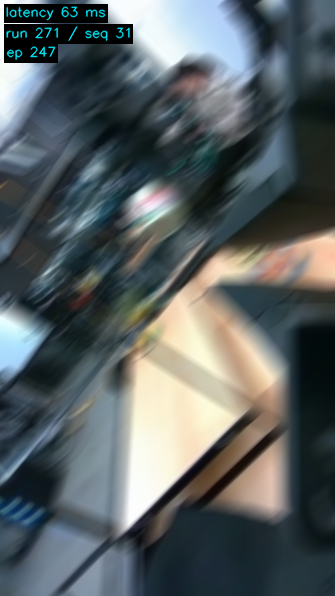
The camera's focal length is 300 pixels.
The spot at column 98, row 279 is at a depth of 3.69 m.
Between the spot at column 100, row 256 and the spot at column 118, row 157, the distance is 3.56 m.
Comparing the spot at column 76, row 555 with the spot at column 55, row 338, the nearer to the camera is the spot at column 76, row 555.
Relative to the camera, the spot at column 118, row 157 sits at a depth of 0.42 m.
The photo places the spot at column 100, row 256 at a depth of 3.86 m.
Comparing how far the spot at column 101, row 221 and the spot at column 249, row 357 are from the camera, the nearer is the spot at column 249, row 357.
